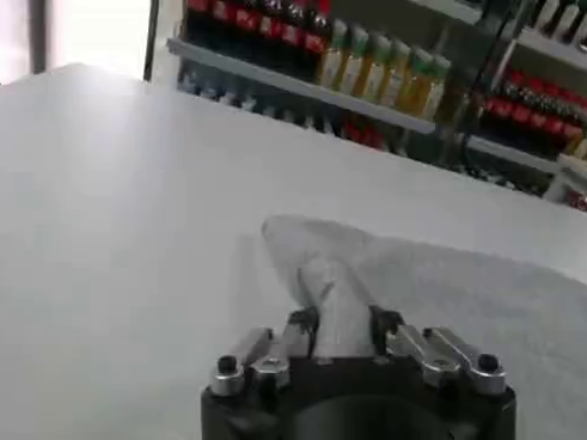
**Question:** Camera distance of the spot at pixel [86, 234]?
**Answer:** 242 mm

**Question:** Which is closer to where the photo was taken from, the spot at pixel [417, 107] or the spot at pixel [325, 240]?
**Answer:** the spot at pixel [325, 240]

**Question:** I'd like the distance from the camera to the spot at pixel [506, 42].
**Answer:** 1108 mm

